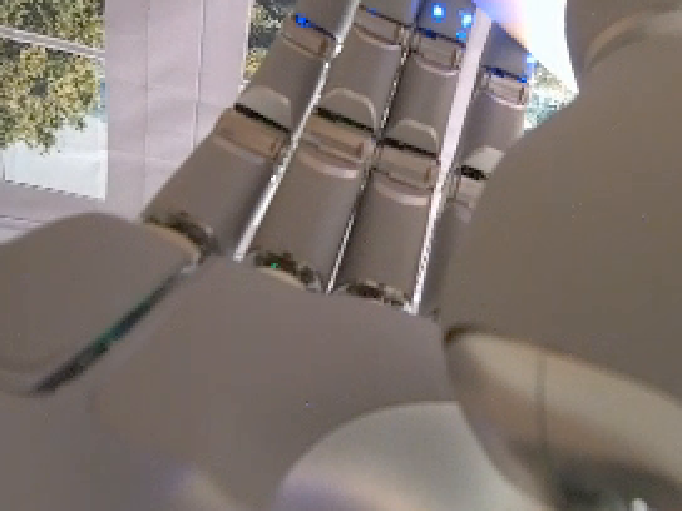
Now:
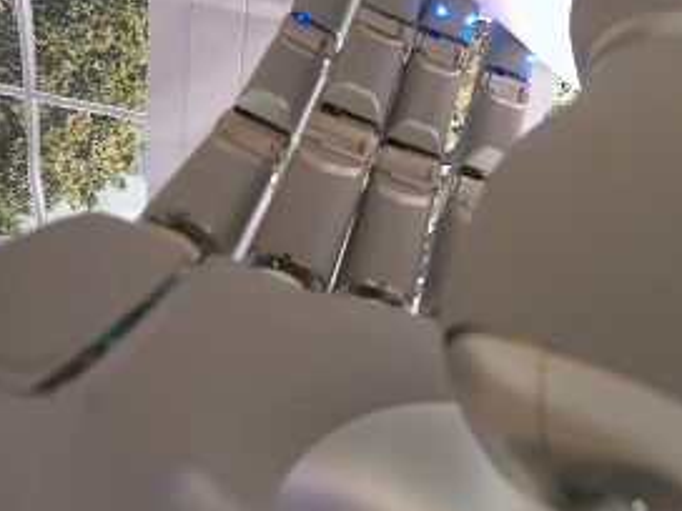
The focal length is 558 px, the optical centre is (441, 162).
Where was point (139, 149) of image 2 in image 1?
[97, 87]
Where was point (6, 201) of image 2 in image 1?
out of view
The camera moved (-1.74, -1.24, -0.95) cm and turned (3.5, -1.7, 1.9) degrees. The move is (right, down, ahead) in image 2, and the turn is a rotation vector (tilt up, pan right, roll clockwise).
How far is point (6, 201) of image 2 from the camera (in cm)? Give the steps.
Match in image 1: out of view, so can't triangulate
Estimated depth ≈ 70.3 cm
